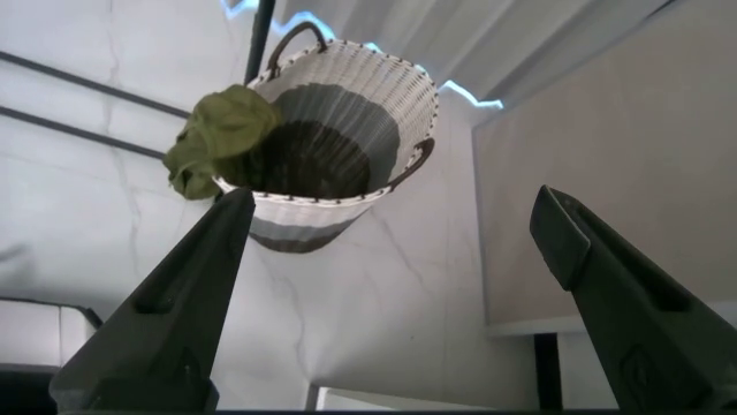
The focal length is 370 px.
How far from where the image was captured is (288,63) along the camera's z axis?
70.6 centimetres

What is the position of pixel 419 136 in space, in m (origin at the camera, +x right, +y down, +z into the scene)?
(0.122, -0.161, 0.828)

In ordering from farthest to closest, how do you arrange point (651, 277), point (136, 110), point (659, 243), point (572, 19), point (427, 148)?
point (572, 19) > point (136, 110) > point (659, 243) > point (427, 148) > point (651, 277)

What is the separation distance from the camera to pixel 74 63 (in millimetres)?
978

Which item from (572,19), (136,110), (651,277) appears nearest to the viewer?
(651,277)

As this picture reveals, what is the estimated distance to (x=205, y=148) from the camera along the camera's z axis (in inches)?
23.17

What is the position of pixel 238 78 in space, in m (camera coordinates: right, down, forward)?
(-0.393, -0.407, 1.162)

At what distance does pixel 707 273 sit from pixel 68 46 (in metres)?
1.627

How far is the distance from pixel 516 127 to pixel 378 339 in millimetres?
887

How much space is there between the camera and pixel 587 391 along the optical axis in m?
1.057

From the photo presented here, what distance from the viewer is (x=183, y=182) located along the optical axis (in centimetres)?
66.8

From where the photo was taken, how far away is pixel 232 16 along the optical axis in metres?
1.221

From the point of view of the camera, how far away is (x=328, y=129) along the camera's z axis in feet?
3.422

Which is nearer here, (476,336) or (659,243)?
(659,243)

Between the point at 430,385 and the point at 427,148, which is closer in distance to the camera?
the point at 427,148

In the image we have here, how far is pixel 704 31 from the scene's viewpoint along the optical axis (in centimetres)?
89.6

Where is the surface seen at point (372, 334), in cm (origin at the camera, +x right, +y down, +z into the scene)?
(2.2, 35.7, 106.1)

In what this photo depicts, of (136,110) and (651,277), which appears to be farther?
(136,110)

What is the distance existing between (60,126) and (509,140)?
1355 millimetres

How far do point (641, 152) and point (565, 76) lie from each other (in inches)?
16.07

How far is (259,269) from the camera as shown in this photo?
3.273 ft

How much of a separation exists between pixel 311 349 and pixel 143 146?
694 millimetres

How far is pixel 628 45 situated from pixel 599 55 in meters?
0.083
